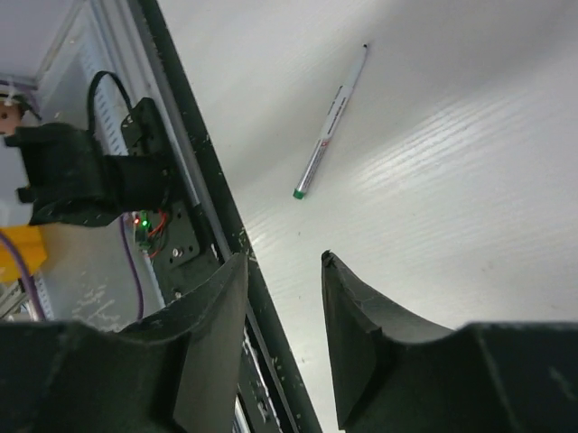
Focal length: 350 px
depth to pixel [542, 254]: 21.3 centimeters
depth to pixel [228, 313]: 9.5 centimeters
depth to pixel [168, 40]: 40.3 centimeters
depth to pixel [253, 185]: 34.3 centimeters
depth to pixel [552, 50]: 20.1 centimeters
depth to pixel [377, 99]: 26.3 centimeters
